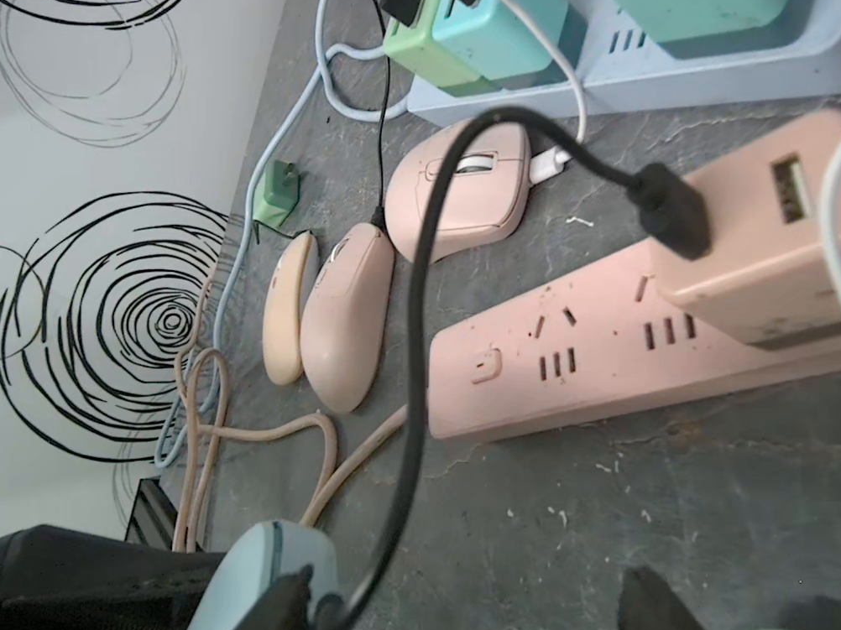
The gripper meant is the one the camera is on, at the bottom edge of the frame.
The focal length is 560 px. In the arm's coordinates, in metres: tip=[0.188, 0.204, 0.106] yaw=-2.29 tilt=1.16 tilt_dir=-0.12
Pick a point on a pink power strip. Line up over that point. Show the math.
Pink power strip: at (592, 360)
Spot straight below the gripper: (764, 574)
Gap right in the picture ≈ -0.030 m
Gap up in the picture ≈ 0.057 m
Picture right, in the arm's axes = (cos(yaw), sin(yaw)) = (cos(-2.29), sin(-2.29)) = (-0.659, -0.752)
Picture up, in the arm's axes = (-sin(yaw), cos(yaw)) = (0.752, -0.659)
Move = gap right * picture right + gap up * picture up = -0.030 * (-0.659, -0.752) + 0.057 * (0.752, -0.659) = (0.063, -0.015) m
New position = tip + move = (0.188, 0.204) + (0.063, -0.015) = (0.251, 0.189) m
Distance to move = sqrt(0.063^2 + (-0.015)^2) = 0.065 m
Already lined up (within 0.02 m)? 0.065 >= 0.02, so no
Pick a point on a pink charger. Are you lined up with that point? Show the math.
Pink charger: at (786, 230)
Spot straight below the gripper: (764, 574)
Gap right in the picture ≈ 0.049 m
Gap up in the picture ≈ 0.055 m
Picture right, in the arm's axes = (cos(yaw), sin(yaw)) = (cos(-2.29), sin(-2.29)) = (-0.659, -0.752)
Picture up, in the arm's axes = (-sin(yaw), cos(yaw)) = (0.752, -0.659)
Move = gap right * picture right + gap up * picture up = 0.049 * (-0.659, -0.752) + 0.055 * (0.752, -0.659) = (0.009, -0.073) m
New position = tip + move = (0.188, 0.204) + (0.009, -0.073) = (0.197, 0.131) m
Distance to move = sqrt(0.009^2 + (-0.073)^2) = 0.074 m
Lined up (within 0.02 m)? 0.074 >= 0.02, so no
